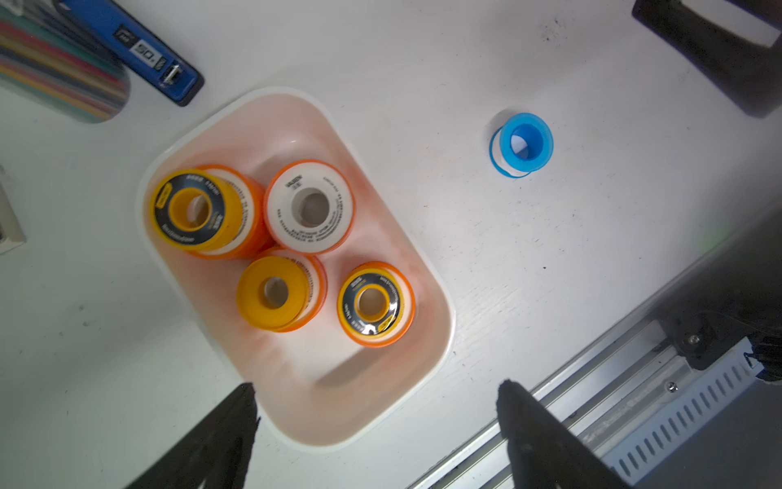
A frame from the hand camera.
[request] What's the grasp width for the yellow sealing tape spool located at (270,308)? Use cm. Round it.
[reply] 6 centimeters
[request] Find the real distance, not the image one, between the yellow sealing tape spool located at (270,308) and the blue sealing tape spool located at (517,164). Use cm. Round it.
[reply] 25 centimeters
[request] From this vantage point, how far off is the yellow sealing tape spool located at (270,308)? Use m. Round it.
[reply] 0.23 meters
